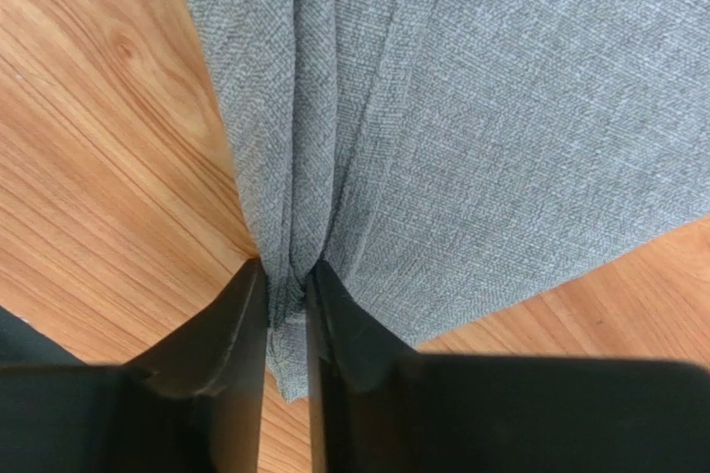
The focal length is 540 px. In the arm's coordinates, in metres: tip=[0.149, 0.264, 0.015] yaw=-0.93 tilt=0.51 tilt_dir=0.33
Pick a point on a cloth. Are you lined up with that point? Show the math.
Cloth: pixel (533, 89)
Going straight down, the gripper lands at: (282, 272)
Offset right in the image ≈ 0.066 m
Offset up in the image ≈ 0.050 m
Image right, in the arm's axes = (cos(yaw), sin(yaw)) = (cos(-0.93), sin(-0.93)) = (0.598, -0.802)
Image up, in the arm's axes = (-sin(yaw), cos(yaw)) = (0.802, 0.598)
Move = offset right × image right + offset up × image up = 0.066 × (0.598, -0.802) + 0.050 × (0.802, 0.598) = (0.080, -0.023) m
Target = tip + move = (0.149, 0.264) + (0.080, -0.023) = (0.229, 0.241) m
Distance to move = √(0.080² + (-0.023)²) = 0.083 m
Lined up (within 0.02 m)? 0.083 ≥ 0.02, so no
